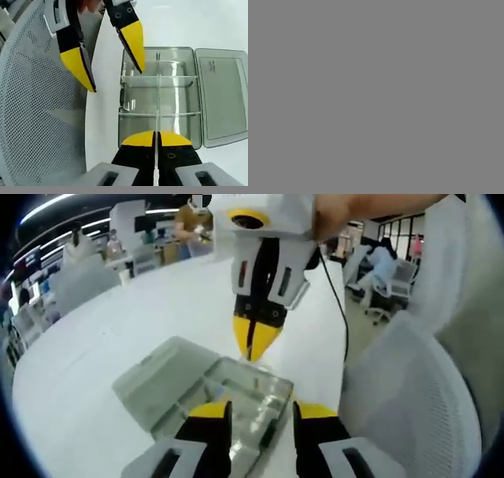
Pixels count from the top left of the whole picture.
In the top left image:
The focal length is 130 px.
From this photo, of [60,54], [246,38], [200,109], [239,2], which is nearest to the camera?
[60,54]

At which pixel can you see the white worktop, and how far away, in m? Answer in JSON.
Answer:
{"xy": [223, 1], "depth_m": 0.242}

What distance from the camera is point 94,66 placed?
0.889ft

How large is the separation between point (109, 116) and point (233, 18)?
1.320ft

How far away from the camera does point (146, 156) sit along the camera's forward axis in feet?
0.244

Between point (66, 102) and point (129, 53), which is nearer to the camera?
point (129, 53)

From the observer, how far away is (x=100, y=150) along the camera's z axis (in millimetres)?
227

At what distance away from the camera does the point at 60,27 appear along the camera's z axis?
0.346 feet

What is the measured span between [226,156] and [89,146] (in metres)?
0.257

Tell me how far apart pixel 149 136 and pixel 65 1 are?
0.142 metres

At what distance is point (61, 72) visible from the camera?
24.7 centimetres

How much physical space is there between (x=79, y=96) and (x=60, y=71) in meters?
0.068

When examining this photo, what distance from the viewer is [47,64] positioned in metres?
0.222

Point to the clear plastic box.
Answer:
[157,98]

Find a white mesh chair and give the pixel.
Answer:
(34, 108)

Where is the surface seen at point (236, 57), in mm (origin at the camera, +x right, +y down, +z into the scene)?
(212, -60, 176)

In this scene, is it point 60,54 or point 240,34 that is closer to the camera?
point 60,54

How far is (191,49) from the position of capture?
0.185 m

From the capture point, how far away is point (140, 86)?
234 mm

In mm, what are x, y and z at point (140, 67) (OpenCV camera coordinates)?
(16, -25, 127)
